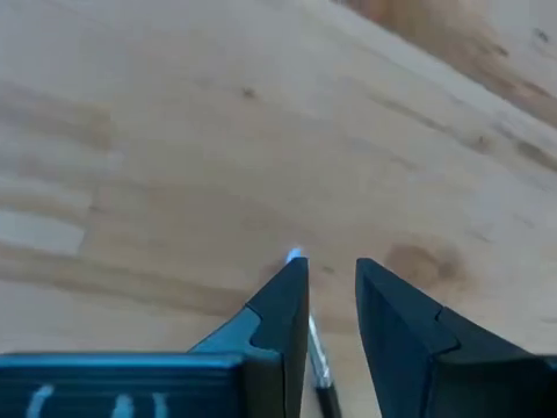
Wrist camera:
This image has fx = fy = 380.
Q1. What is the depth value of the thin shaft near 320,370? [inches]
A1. approx. 5.6 inches

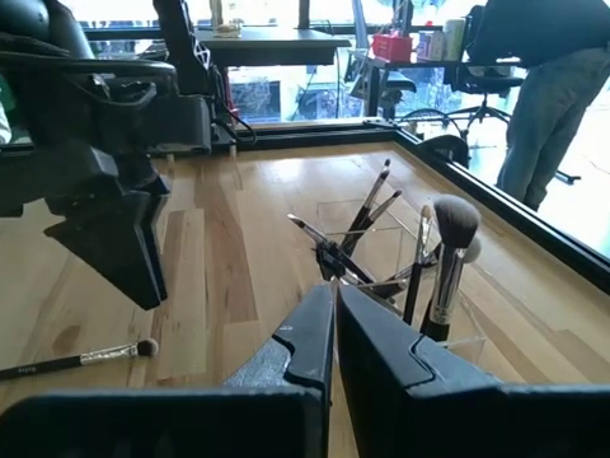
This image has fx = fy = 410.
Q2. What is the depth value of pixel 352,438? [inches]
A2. approx. 10.1 inches

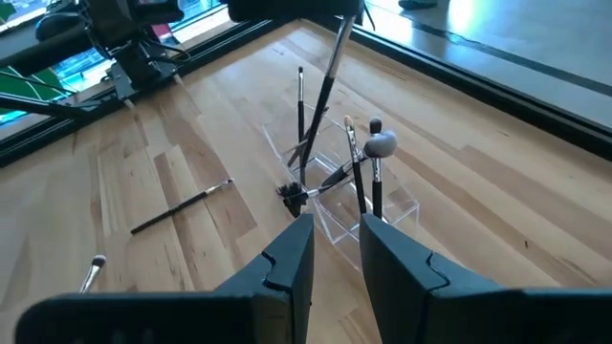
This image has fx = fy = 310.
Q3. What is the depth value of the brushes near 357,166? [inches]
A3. approx. 10.2 inches

